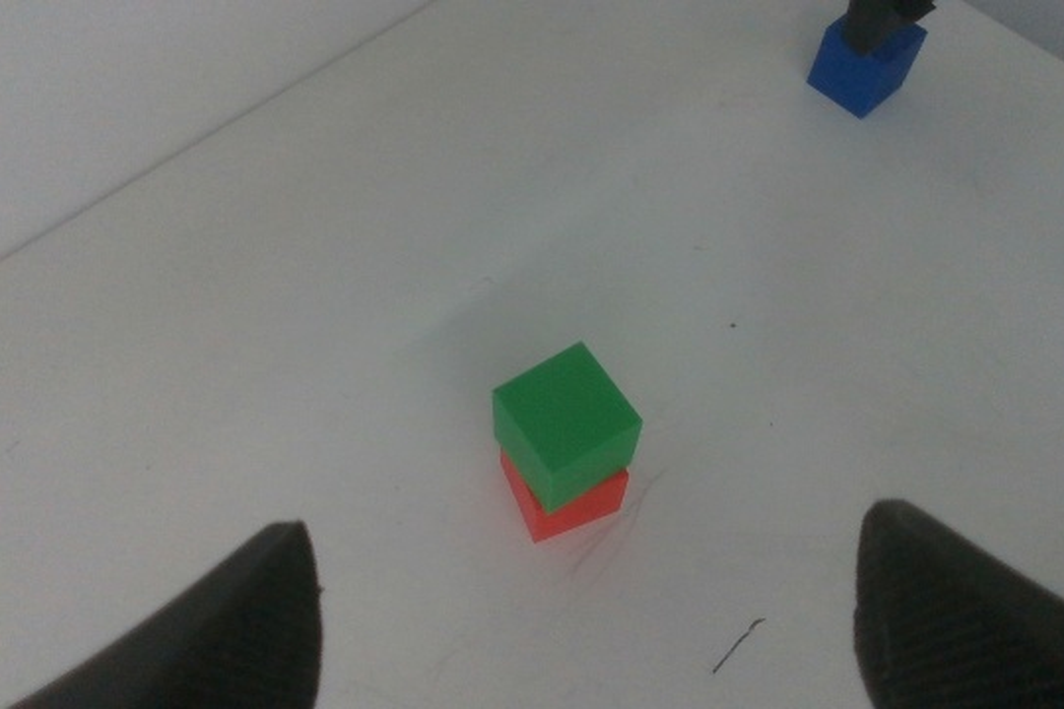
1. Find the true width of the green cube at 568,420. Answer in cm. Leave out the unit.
6.3
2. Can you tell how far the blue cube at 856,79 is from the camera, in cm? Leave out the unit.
63.5
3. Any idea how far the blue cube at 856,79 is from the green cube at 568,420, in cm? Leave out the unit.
38.0
